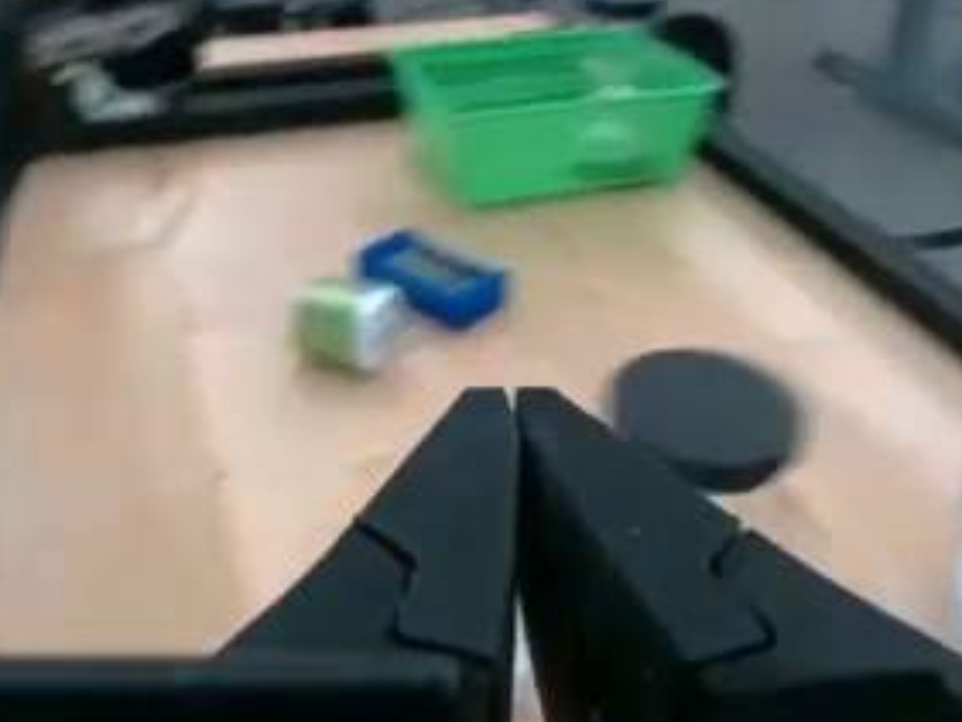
Query: Along whichever side is longest, how long is the green tray at pixel (556,114)? A rough figure will do.
Result: roughly 6 in
